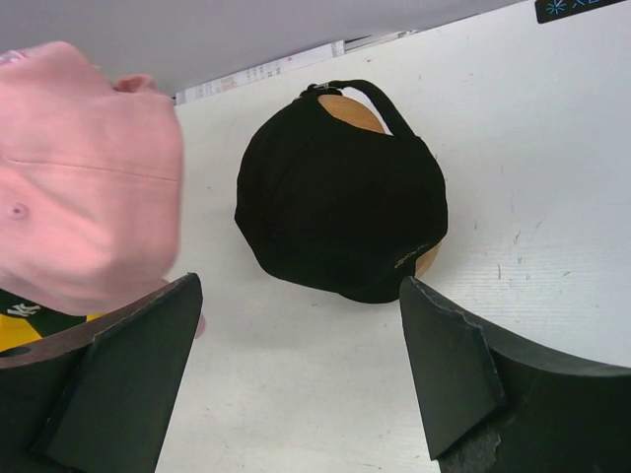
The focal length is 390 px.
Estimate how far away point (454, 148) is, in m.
0.469
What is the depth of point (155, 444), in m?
0.109
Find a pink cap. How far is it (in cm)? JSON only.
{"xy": [91, 148], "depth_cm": 18.6}
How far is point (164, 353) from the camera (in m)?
0.114
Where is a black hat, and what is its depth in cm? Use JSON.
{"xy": [342, 202], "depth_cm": 27.3}
